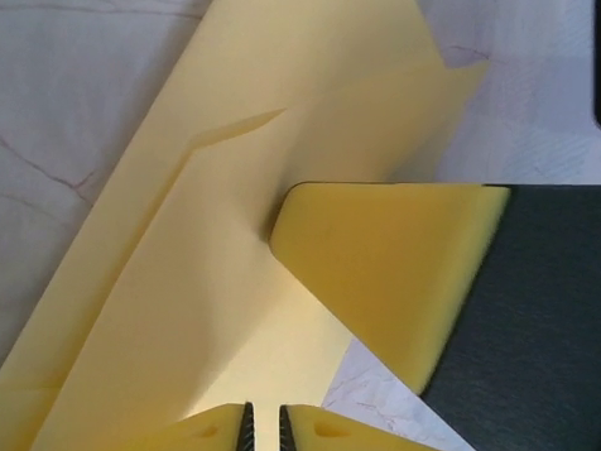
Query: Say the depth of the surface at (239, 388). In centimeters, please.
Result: about 11.1 centimetres
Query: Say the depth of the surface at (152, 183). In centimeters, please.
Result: about 7.7 centimetres
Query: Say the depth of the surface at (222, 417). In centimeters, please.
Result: about 8.0 centimetres
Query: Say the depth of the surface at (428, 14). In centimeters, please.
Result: about 12.2 centimetres
